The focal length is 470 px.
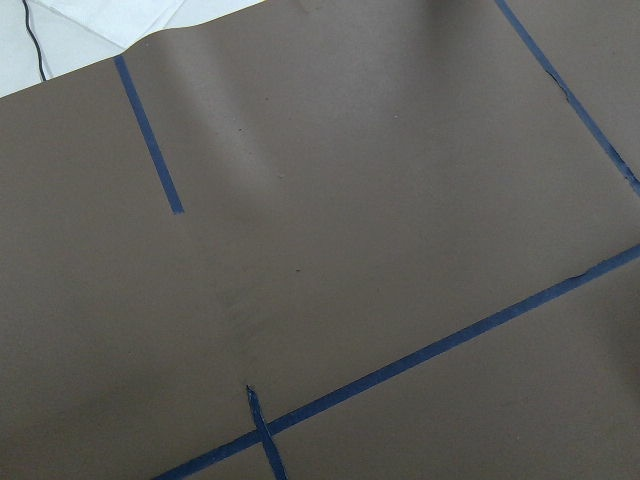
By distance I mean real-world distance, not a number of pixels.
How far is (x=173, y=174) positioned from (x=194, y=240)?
0.233ft

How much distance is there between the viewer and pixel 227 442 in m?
0.370

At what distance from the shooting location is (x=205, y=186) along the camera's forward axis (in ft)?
1.439

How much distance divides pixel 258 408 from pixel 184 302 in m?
0.110

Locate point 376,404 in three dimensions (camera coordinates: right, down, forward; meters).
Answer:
(0.045, 0.131, 0.378)

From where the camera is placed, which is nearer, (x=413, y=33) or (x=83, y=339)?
(x=83, y=339)

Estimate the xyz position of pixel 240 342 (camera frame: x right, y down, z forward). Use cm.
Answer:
(-6.8, 8.5, 39.4)

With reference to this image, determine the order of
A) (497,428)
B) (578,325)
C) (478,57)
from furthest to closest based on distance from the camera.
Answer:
(478,57)
(578,325)
(497,428)

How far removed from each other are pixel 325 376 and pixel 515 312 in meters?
0.172

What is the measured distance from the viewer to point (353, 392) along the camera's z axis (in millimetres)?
381

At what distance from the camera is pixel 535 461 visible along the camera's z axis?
14.31 inches

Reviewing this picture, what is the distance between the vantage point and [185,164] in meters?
0.446

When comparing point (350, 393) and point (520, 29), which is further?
point (520, 29)

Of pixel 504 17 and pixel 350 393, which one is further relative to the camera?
pixel 504 17

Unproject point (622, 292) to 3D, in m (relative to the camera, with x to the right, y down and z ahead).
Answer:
(0.263, 0.043, 0.404)

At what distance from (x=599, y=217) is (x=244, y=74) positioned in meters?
0.369

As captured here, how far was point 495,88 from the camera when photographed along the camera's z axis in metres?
0.469

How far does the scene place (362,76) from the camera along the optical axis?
47.5 centimetres

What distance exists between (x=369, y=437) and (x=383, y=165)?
0.792 ft

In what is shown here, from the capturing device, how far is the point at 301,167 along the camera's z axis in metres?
0.444

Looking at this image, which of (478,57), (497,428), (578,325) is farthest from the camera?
(478,57)

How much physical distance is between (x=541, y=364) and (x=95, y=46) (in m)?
0.639

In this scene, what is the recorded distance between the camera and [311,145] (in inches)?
17.76
